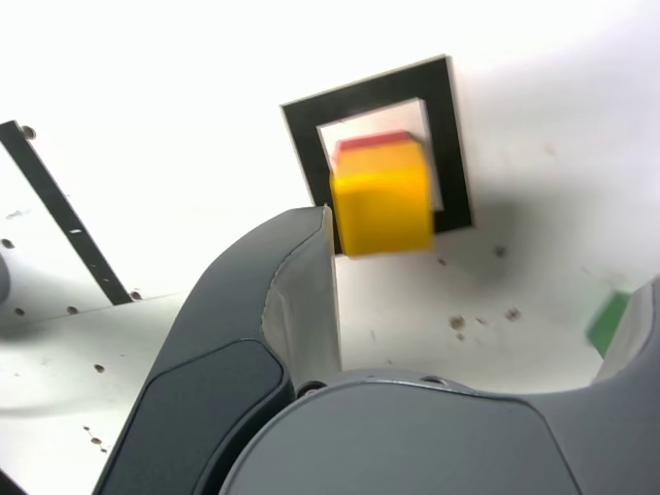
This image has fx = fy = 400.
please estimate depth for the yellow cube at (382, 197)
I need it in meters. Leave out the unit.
0.171
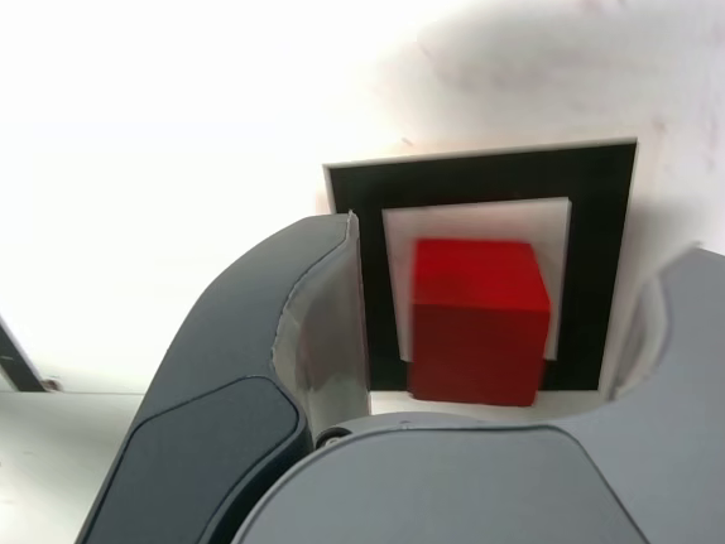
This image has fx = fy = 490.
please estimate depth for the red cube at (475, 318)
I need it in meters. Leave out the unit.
0.143
